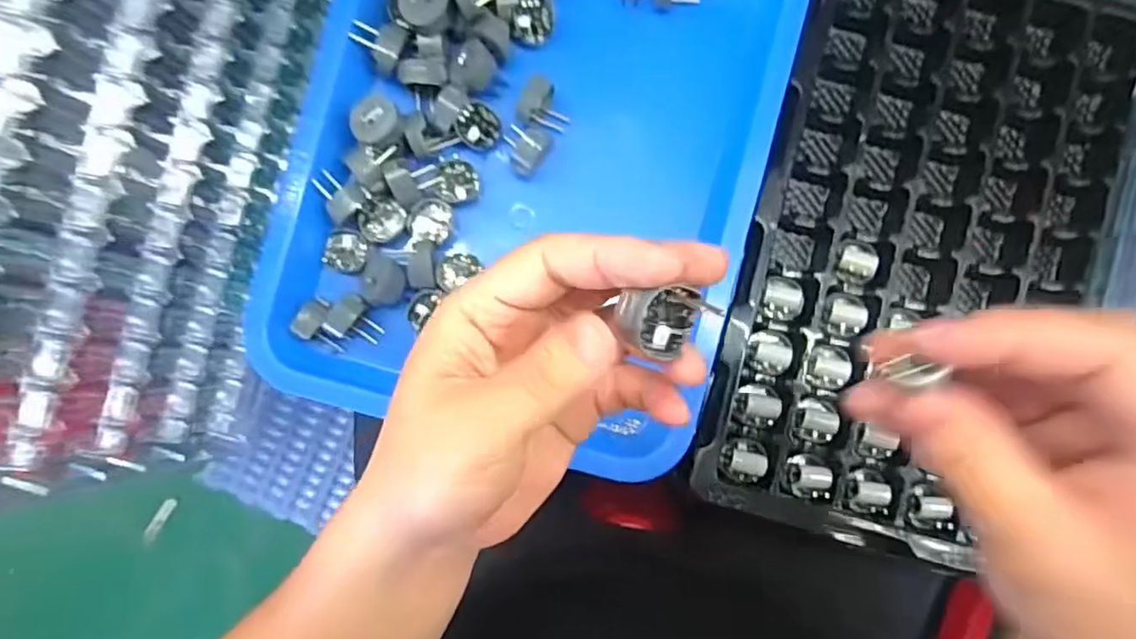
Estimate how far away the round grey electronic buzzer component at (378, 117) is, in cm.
35.9
